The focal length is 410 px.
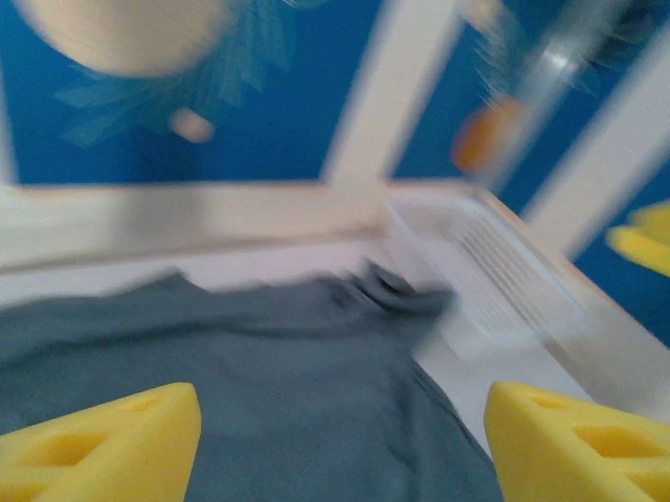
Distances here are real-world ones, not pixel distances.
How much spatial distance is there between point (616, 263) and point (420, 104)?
435 mm

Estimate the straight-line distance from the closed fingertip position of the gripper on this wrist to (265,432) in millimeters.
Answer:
422

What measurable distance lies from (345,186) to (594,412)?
0.658 metres

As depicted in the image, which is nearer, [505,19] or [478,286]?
[505,19]

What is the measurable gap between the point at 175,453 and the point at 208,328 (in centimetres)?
48.9

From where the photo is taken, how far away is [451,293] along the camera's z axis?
0.610 metres

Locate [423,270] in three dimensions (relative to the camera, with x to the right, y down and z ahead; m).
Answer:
(0.145, 0.033, 0.681)

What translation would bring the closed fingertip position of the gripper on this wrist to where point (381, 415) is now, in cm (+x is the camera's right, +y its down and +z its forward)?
(5.8, 18.0, 44.0)

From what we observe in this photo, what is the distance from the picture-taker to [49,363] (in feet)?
1.448

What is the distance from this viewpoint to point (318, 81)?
1.801 feet

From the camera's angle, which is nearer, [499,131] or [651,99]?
[651,99]

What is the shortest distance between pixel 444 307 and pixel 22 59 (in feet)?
1.862

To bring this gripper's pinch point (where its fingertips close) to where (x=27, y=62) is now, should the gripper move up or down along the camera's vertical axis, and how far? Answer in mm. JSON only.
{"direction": "up", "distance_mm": 212}

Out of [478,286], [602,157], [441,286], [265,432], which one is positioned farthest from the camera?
[478,286]

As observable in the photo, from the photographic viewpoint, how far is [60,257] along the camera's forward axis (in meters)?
0.537

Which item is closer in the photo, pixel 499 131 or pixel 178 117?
pixel 178 117

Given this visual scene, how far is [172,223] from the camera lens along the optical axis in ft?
1.930

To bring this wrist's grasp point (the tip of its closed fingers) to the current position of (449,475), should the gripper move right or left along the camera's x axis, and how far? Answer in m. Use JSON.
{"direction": "right", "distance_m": 0.134}

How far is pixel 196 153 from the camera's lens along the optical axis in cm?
53.3

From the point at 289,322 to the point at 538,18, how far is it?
632 mm

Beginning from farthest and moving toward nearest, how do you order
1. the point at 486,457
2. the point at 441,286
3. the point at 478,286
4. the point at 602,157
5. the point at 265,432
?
the point at 478,286 → the point at 602,157 → the point at 441,286 → the point at 486,457 → the point at 265,432

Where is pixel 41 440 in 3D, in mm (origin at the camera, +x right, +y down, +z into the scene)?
(-48, 31, 67)

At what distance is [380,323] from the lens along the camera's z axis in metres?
0.634

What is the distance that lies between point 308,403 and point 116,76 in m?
0.431

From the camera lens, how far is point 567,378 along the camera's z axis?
0.713 metres

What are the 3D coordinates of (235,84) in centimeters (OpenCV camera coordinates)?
(-12.1, -20.1, 49.5)

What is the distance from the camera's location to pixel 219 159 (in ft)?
1.824
